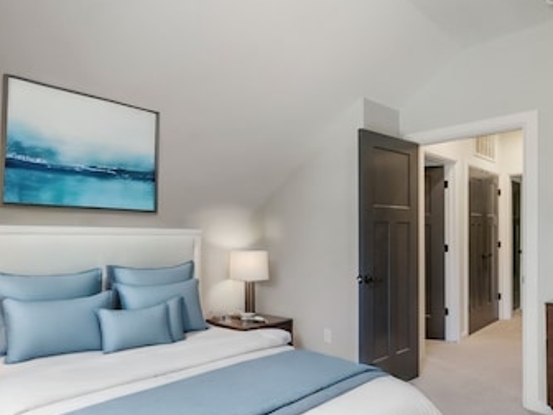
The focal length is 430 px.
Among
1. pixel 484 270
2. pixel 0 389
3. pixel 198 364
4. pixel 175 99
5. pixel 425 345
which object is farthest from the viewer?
pixel 484 270

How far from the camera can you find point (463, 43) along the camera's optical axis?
352 centimetres

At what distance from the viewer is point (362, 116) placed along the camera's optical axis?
11.7 ft

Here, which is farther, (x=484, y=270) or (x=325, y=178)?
(x=484, y=270)

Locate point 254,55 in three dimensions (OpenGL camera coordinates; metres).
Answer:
(-0.14, 1.00, -2.80)

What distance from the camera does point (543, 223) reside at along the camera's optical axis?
308 centimetres

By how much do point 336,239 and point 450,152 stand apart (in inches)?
81.2

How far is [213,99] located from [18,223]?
1.52 m

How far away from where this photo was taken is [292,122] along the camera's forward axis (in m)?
3.49

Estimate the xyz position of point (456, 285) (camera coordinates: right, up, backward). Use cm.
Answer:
(206, -89, -490)

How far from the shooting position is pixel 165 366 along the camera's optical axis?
6.88 feet

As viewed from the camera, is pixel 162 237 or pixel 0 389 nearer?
pixel 0 389

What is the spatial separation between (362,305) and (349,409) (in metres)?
1.59

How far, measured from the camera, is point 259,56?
282 cm

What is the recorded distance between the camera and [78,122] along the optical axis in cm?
275

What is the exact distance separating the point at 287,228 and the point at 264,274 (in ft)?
1.76

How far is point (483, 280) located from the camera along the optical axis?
5.56 meters

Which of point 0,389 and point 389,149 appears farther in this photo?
point 389,149

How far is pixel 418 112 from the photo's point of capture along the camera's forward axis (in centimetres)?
386

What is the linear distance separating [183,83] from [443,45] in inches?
84.4

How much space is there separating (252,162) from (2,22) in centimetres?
202

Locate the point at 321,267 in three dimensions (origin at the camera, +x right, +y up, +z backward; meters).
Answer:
(0.40, -0.53, -3.78)

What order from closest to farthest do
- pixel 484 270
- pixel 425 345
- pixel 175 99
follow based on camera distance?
pixel 175 99 < pixel 425 345 < pixel 484 270
